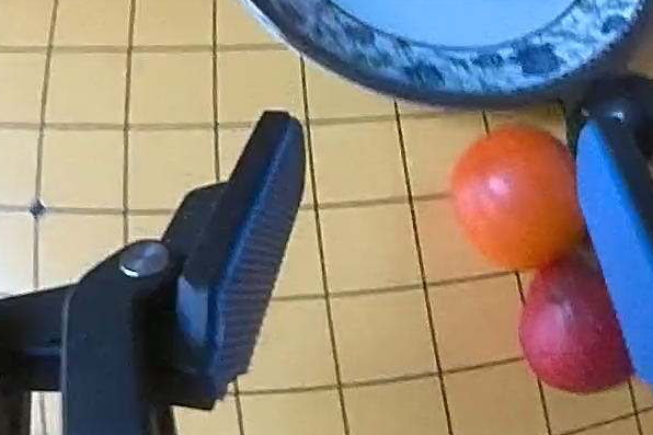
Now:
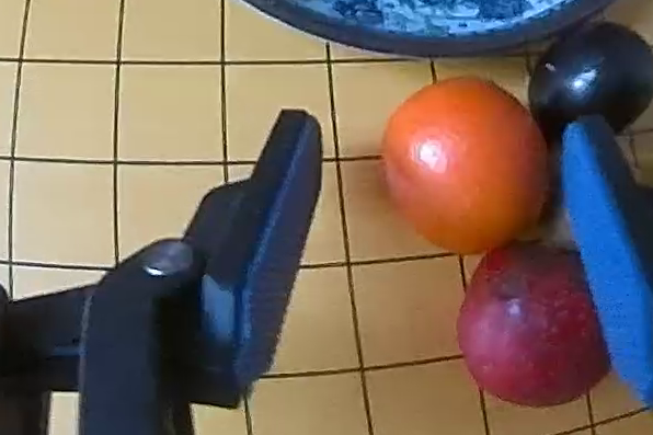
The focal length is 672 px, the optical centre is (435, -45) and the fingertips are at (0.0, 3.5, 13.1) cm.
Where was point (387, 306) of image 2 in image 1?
[459, 318]
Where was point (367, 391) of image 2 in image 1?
[446, 391]
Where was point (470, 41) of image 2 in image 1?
[516, 94]
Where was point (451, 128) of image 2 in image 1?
[503, 165]
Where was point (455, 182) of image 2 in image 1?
[508, 209]
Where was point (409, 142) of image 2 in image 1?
[470, 180]
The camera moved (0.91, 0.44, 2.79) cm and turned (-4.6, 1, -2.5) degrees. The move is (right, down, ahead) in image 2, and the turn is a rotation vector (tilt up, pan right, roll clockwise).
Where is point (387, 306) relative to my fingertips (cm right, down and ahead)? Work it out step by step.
In image 1: (459, 318)
Lens distortion: too large to triangulate
Depth by eye ~ 12.2 cm
Right of the camera ~ -1.0 cm
Down from the camera ~ 7.1 cm
From the fingertips = (right, down, depth) - fingertips = (-1.0, 7.1, 12.2) - (0.0, 3.5, 13.1) = (-1.0, 3.6, -0.9) cm
Between the fingers? no
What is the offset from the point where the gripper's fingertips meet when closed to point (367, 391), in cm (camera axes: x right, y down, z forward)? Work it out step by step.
In image 1: (446, 391)
Lens distortion: too large to triangulate
Depth by eye ~ 11.1 cm
Right of the camera ~ -1.3 cm
Down from the camera ~ 8.5 cm
From the fingertips = (right, down, depth) - fingertips = (-1.3, 8.5, 11.1) - (0.0, 3.5, 13.1) = (-1.3, 5.0, -2.0) cm
Between the fingers? no
